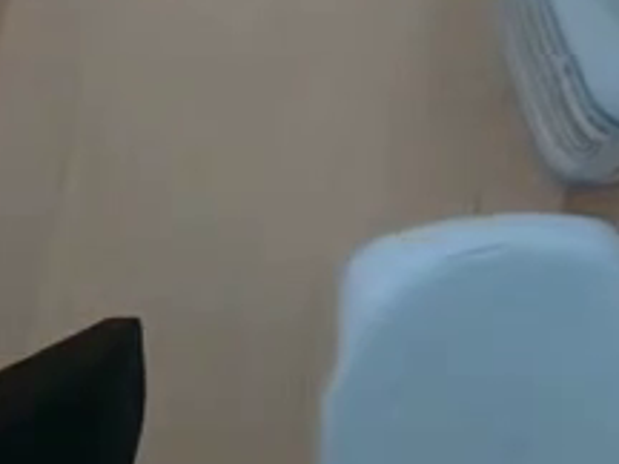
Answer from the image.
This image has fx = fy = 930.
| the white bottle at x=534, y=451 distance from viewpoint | 8.1 cm |
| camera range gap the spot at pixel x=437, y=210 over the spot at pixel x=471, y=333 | 8.4 cm |
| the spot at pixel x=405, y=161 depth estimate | 16.9 cm |
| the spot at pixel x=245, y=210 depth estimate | 17.1 cm |
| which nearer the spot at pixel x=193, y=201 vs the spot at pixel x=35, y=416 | The spot at pixel x=35, y=416 |
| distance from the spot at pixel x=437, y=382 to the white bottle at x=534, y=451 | 1.1 cm |
